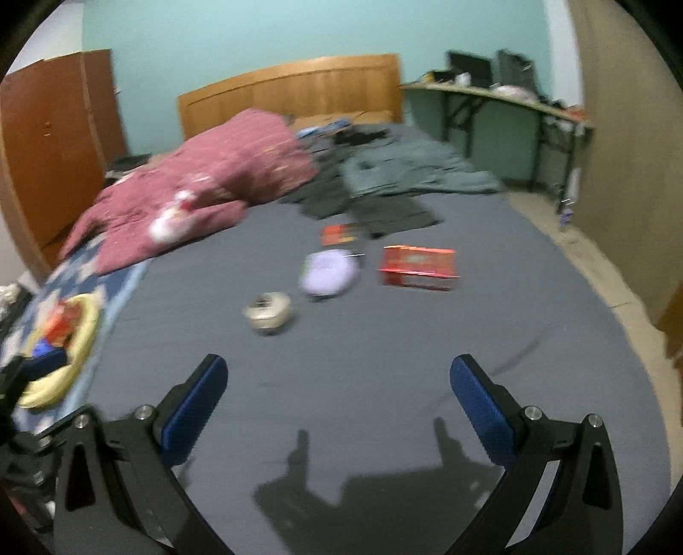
the surface at column 261, row 311 depth value = 28 centimeters.
camera-to-beige tape roll at pixel column 269, row 316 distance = 27 centimeters.
the cluttered desk at pixel column 504, row 98–the small dark red packet at pixel column 342, row 234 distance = 117 centimeters.
the small dark red packet at pixel column 342, row 234 distance from viewpoint = 38 centimeters.
nearer item, the wooden headboard at pixel column 295, row 94 vs the cluttered desk at pixel column 504, row 98 = The cluttered desk.
spatial distance the surface at column 277, row 360 to the red box at pixel column 418, row 267 = 19 centimeters.
